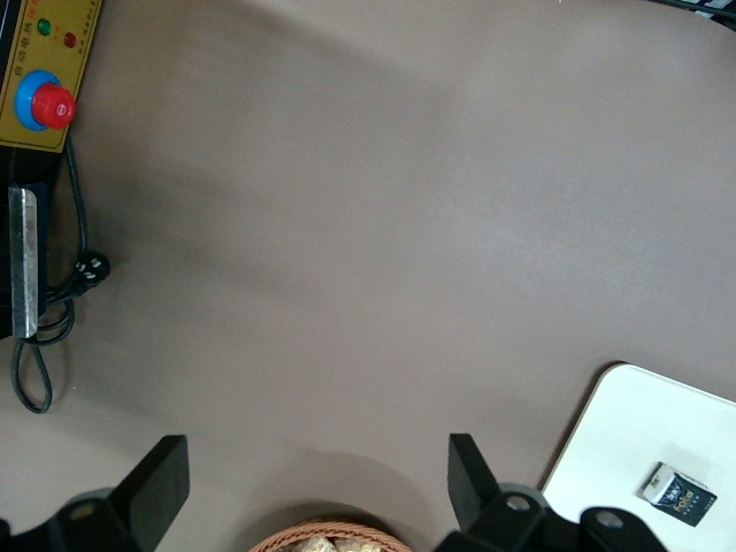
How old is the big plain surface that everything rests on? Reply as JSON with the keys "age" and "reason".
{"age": null, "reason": "The photo can't show how old the surface is."}
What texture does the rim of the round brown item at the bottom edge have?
Woven, like braided wicker
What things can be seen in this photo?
There is a control box with a yellow panel and a red button, a coiled black cable, a basket with pale things in it, a white board or tray, a small dark and white block, and the black gripper fingers.
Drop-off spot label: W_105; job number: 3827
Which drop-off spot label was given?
The drop-off spot label is W_105.
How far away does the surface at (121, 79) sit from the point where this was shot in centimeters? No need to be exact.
50cm
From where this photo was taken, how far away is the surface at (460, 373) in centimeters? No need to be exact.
54cm
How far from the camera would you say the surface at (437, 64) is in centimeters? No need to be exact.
48cm
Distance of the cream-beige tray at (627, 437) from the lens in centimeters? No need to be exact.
54cm
